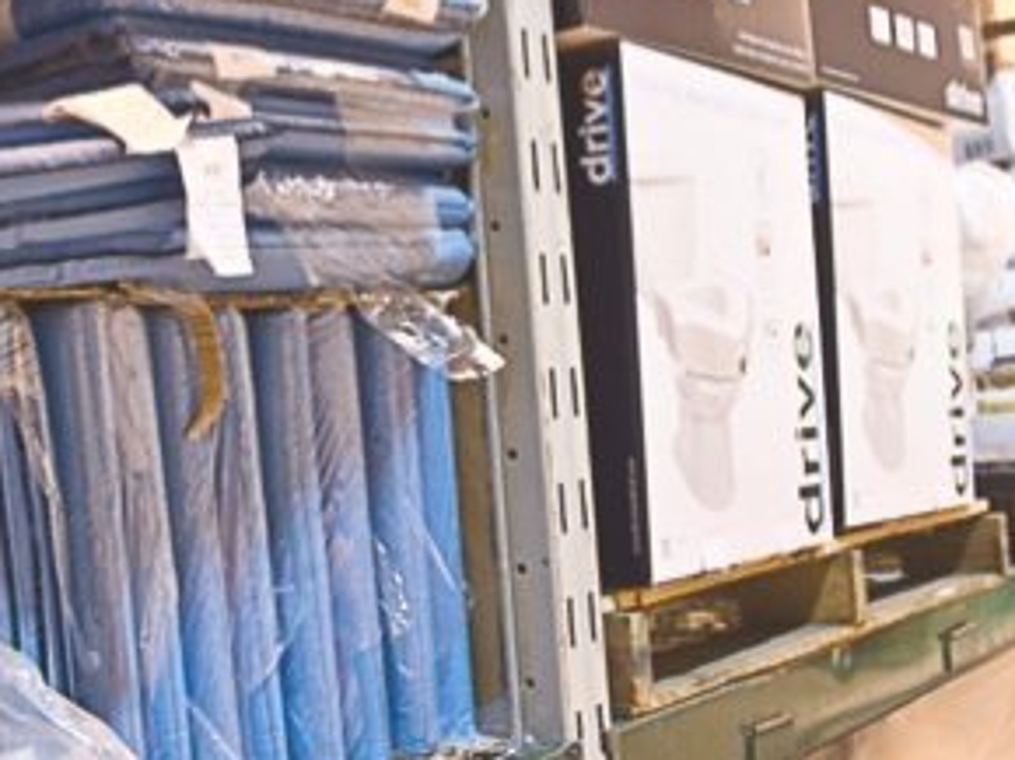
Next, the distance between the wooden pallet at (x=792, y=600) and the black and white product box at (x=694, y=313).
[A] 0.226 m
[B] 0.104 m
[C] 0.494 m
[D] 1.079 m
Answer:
C
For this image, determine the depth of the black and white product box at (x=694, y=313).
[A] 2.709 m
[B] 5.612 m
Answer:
A
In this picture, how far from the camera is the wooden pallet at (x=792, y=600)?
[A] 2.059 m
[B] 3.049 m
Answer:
B
